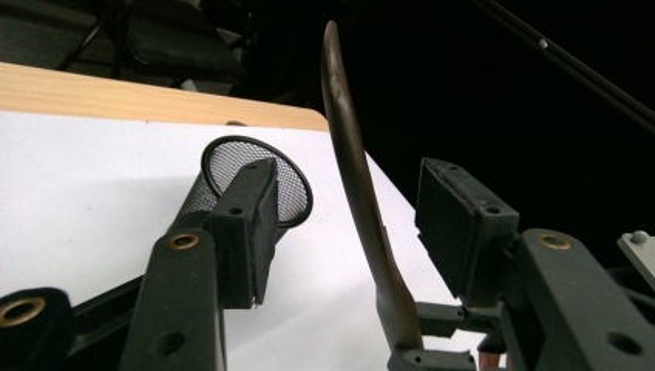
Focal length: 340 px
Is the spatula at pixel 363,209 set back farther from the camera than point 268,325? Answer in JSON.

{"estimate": false}

